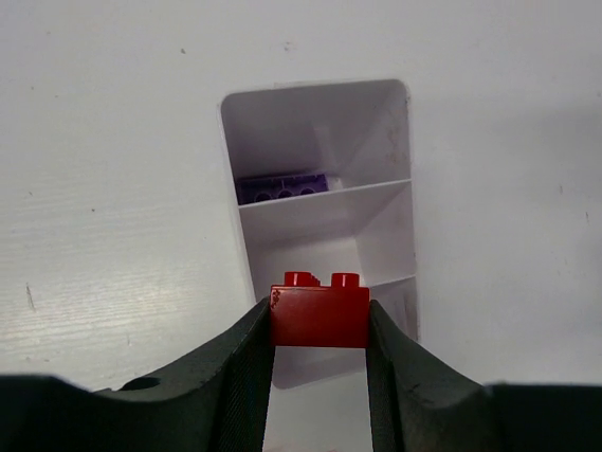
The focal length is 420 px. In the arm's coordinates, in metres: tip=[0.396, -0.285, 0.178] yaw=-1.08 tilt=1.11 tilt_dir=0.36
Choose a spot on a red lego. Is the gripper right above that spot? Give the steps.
Red lego: pixel (313, 314)
Where the gripper would land: (320, 305)
Gap right in the picture ~ -0.007 m
Gap up in the picture ~ -0.004 m
Picture right, in the arm's axes = (cos(yaw), sin(yaw)) = (cos(-1.08), sin(-1.08)) = (0.471, -0.882)
Picture up, in the arm's axes = (-sin(yaw), cos(yaw)) = (0.882, 0.471)
Move = gap right * picture right + gap up * picture up = -0.007 * (0.471, -0.882) + (-0.004) * (0.882, 0.471) = (-0.007, 0.004) m
Goal = tip + move = (0.396, -0.285) + (-0.007, 0.004) = (0.389, -0.281) m
Distance to move = sqrt((-0.007)**2 + 0.004**2) = 0.008 m
Lined up (within 0.02 m)? 0.008 < 0.02, so yes
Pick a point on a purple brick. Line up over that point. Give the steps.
Purple brick: pixel (265, 187)
Where the gripper would land: (320, 305)
Gap right in the picture ~ -0.014 m
Gap up in the picture ~ 0.095 m
Picture right, in the arm's axes = (cos(yaw), sin(yaw)) = (cos(-1.08), sin(-1.08)) = (0.471, -0.882)
Picture up, in the arm's axes = (-sin(yaw), cos(yaw)) = (0.882, 0.471)
Move = gap right * picture right + gap up * picture up = -0.014 * (0.471, -0.882) + 0.095 * (0.882, 0.471) = (0.077, 0.057) m
Goal = tip + move = (0.396, -0.285) + (0.077, 0.057) = (0.473, -0.228) m
Distance to move = sqrt(0.077**2 + 0.057**2) = 0.096 m
Lined up to begin with (within 0.02 m)? 0.096 >= 0.02, so no
